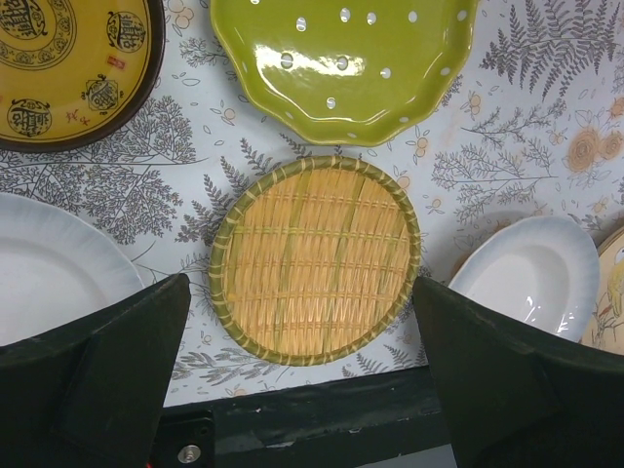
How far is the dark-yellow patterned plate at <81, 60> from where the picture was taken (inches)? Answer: 8.9 inches
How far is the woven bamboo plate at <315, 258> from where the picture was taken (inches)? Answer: 12.4 inches
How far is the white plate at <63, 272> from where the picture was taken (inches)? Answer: 10.1 inches
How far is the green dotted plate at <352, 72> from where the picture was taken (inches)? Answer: 10.9 inches
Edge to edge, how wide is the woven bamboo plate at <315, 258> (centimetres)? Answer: 17.5 centimetres
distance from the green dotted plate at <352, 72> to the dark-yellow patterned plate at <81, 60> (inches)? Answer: 7.0 inches
